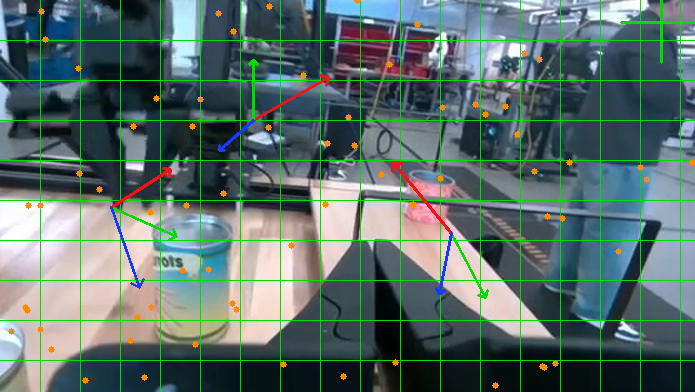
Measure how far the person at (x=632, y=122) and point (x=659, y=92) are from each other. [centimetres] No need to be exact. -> Around 13 cm, point to point.
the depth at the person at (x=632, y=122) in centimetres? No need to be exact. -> About 164 cm.
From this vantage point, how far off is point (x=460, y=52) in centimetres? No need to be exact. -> It's 451 cm away.
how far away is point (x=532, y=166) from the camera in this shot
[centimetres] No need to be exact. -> Maybe 449 cm.
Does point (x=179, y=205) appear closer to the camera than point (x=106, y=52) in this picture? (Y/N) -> N
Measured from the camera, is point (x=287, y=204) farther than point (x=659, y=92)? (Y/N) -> N
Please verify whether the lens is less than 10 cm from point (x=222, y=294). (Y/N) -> N
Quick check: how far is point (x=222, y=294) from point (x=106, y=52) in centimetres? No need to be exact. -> Roughly 21 cm.
